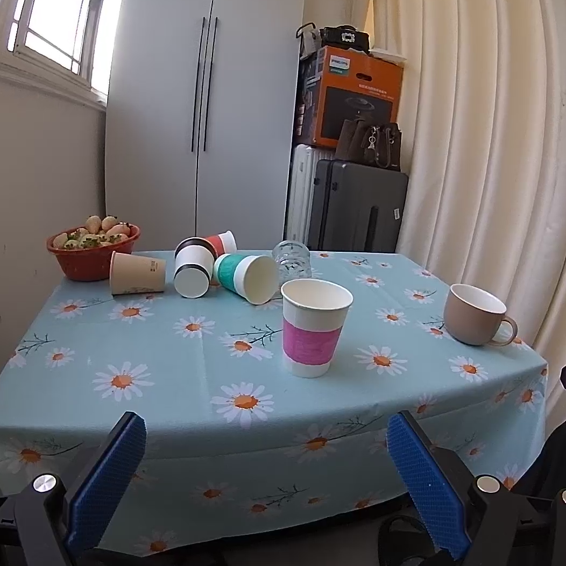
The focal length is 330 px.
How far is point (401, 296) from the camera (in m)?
0.578
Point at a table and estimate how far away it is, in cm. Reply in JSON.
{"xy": [158, 365], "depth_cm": 35.1}
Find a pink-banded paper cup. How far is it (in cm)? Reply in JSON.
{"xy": [315, 329], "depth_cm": 31.8}
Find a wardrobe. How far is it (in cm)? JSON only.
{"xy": [208, 101], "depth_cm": 139.3}
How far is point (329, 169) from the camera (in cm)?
135.0
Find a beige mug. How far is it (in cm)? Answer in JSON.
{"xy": [476, 313], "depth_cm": 40.6}
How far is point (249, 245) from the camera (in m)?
1.850
